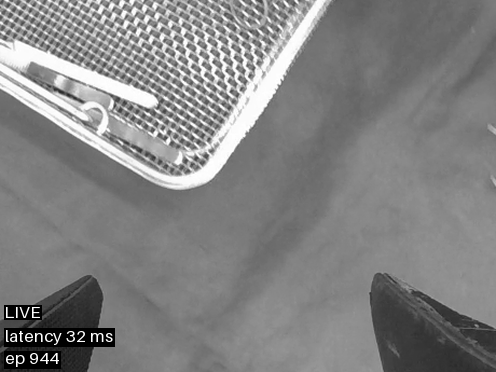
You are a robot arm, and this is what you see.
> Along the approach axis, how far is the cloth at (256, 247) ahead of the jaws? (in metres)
approximately 0.11 m
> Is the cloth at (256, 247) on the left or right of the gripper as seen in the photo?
right
